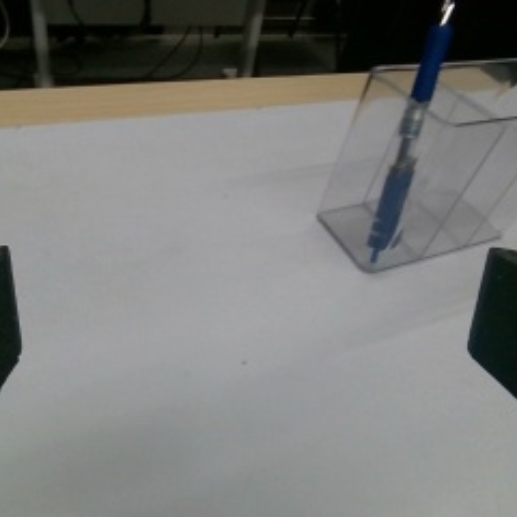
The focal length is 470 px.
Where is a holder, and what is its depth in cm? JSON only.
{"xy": [496, 141], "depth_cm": 23.0}
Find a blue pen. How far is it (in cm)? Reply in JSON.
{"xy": [382, 235], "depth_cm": 26.4}
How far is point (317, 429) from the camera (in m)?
0.205
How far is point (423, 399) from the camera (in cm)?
22.4
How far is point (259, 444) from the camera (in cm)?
19.7
